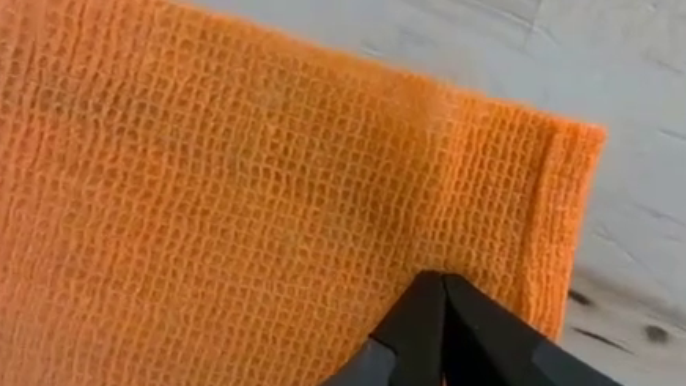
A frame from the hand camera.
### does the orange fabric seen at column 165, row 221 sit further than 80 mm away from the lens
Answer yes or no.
Yes

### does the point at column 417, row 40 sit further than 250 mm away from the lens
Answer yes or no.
No

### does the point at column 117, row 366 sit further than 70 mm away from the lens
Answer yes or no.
Yes

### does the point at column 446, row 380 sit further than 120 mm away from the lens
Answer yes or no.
No

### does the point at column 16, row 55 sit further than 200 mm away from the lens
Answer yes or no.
No

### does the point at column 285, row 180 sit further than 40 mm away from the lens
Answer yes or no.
Yes

